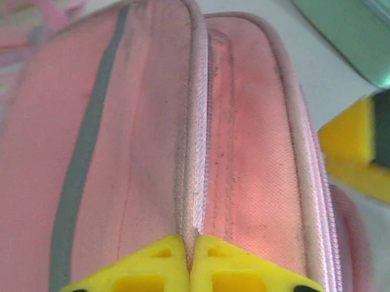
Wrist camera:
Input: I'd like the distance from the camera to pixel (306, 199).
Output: 4.0in
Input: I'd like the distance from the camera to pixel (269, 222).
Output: 4.1in
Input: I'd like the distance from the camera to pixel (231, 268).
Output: 2.9in
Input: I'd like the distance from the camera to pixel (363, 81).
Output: 17.5in
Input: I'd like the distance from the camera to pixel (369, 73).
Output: 17.1in
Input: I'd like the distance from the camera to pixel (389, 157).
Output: 5.9in
